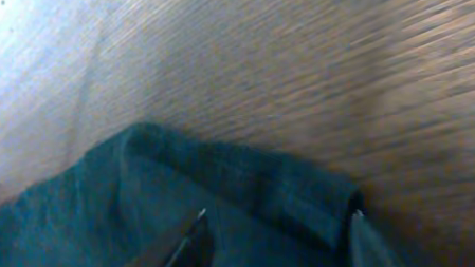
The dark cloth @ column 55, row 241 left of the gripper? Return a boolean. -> True
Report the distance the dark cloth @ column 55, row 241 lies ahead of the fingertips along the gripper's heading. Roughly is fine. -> 0.08 m more.
